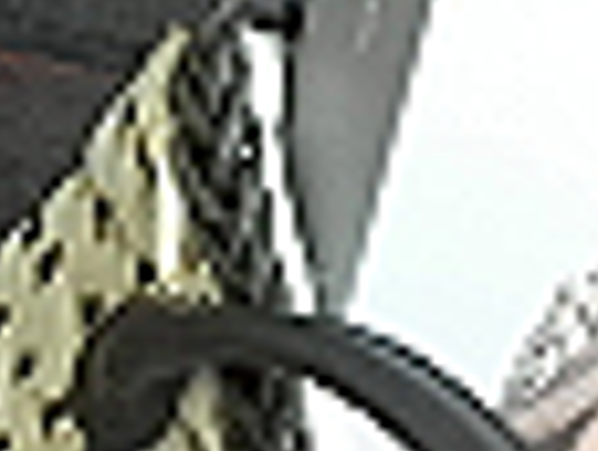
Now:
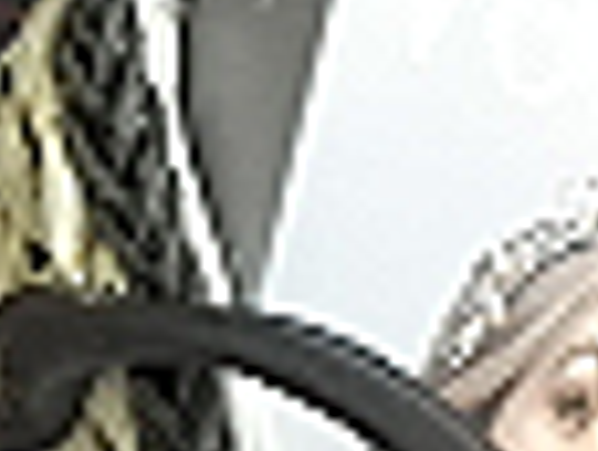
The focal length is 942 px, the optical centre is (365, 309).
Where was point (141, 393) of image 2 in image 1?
moved
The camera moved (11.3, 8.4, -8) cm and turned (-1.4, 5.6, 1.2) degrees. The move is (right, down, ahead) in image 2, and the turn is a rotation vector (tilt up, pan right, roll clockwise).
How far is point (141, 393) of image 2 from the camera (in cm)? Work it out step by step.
In image 1: it moved, so can't triangulate
Depth ~ 13.7 cm
